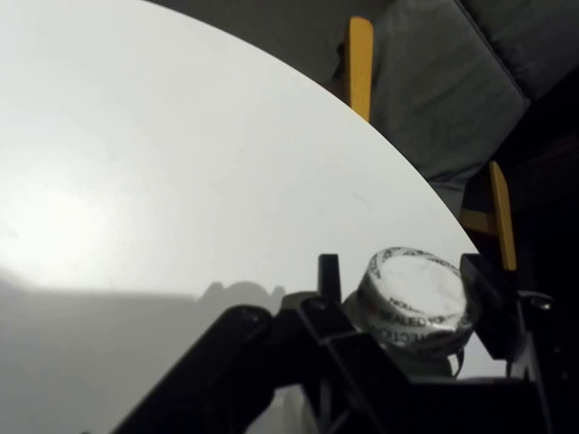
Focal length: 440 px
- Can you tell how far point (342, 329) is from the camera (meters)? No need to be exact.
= 0.11
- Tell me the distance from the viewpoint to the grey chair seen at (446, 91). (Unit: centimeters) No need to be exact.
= 109
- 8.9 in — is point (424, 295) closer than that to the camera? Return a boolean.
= True
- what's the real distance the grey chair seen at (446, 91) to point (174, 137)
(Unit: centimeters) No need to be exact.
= 95
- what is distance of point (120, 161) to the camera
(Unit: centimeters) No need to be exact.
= 27
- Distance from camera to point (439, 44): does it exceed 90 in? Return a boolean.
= False
